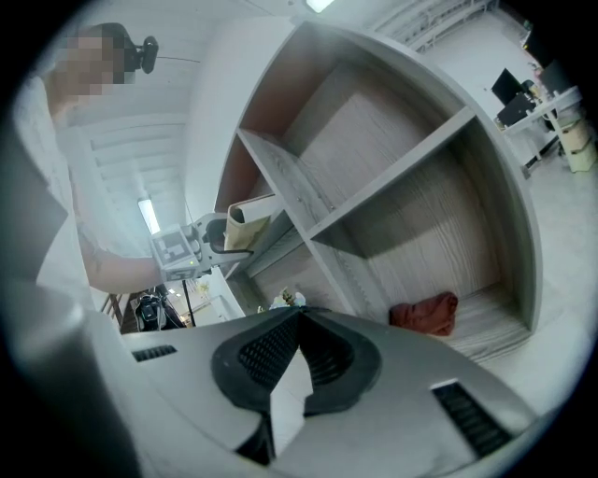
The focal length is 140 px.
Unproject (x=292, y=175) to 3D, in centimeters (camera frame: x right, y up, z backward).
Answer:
(-1.3, 12.3, -27.3)

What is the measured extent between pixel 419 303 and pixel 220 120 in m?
1.049

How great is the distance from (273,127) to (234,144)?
10.3cm

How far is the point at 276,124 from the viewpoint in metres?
0.291

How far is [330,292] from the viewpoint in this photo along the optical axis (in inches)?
15.75

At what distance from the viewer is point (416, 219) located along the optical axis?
21.3 cm

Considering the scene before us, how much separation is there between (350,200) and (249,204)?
0.175m

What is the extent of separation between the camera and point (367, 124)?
21.0 centimetres

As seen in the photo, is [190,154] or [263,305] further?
[190,154]

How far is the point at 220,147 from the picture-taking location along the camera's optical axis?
1.995 ft

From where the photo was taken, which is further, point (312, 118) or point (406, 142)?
point (312, 118)

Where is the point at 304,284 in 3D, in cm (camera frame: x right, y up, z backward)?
(1.6, -16.2, -46.3)

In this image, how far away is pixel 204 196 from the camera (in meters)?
0.975

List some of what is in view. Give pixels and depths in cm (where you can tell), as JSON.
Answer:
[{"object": "book", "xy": [250, 216], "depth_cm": 23.8}, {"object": "dark red cloth", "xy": [425, 313]}]

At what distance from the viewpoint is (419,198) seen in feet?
0.656

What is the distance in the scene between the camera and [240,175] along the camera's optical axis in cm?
39.4

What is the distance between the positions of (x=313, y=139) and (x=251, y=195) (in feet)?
1.025
